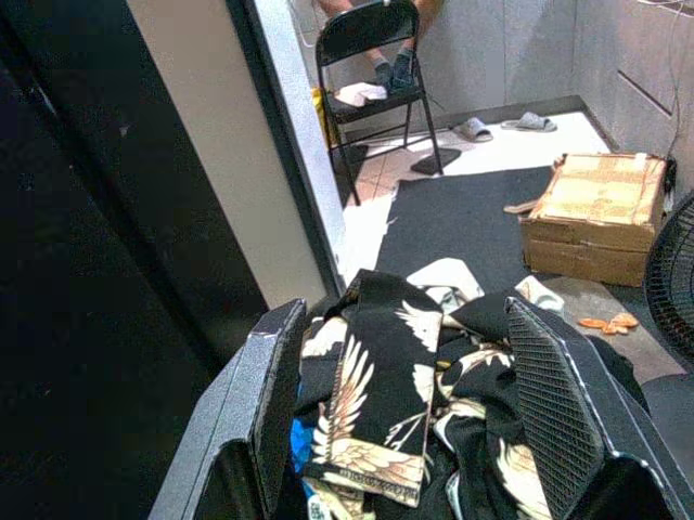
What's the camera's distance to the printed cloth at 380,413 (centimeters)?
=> 33.7 cm
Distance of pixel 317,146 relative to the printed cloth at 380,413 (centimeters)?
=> 97.8 cm
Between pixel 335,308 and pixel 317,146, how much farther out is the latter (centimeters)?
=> 74.1 cm
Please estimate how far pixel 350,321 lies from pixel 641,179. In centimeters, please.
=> 111.8 cm
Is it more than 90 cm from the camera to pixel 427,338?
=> No
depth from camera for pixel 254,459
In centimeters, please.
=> 7.2 cm
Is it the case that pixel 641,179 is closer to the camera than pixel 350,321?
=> No
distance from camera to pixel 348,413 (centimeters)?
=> 34.4 cm
